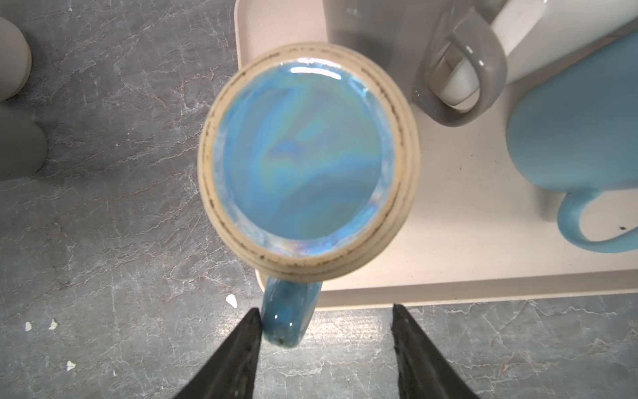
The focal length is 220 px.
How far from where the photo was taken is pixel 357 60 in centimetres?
7.7

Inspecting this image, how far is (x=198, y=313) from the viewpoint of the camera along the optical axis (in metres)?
0.21

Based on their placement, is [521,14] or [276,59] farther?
[521,14]

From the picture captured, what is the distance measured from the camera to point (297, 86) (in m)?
0.08

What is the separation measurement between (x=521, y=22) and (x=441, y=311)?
0.18 meters

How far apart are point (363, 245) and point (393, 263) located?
12.4 centimetres

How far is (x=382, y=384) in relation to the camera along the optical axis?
0.605ft

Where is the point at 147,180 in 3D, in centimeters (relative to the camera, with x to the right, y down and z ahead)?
(-17.2, -1.0, 21.6)

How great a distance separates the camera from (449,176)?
18.0 centimetres

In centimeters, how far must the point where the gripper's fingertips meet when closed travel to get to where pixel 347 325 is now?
11.1

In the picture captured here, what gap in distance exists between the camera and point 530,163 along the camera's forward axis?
161 mm

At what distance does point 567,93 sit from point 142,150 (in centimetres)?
33.1

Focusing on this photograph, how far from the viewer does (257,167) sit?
81 millimetres

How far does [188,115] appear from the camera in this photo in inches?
8.37

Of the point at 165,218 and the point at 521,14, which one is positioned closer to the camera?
the point at 521,14

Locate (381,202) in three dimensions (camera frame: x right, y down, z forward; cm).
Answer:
(1.8, 0.4, 7.4)

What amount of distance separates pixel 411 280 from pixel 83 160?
1.081 feet

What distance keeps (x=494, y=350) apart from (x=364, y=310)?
10.2 cm

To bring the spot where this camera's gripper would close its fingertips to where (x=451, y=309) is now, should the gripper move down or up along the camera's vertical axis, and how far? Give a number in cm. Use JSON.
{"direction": "down", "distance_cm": 3.7}

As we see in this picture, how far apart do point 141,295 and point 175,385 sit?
0.08 meters

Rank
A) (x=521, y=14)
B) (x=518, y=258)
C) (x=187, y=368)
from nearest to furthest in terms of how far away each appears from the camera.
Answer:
(x=521, y=14) < (x=518, y=258) < (x=187, y=368)

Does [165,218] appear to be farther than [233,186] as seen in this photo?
Yes

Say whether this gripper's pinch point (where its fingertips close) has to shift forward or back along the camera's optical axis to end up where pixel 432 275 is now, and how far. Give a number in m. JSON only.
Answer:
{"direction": "forward", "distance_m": 0.086}

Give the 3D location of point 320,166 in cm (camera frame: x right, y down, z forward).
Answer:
(-0.2, -0.8, 7.8)

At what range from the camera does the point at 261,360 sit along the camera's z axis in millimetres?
197

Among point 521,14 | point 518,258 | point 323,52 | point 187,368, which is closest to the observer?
point 323,52

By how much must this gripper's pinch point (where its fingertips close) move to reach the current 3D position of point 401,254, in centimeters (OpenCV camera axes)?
(6.2, -0.3, 8.9)
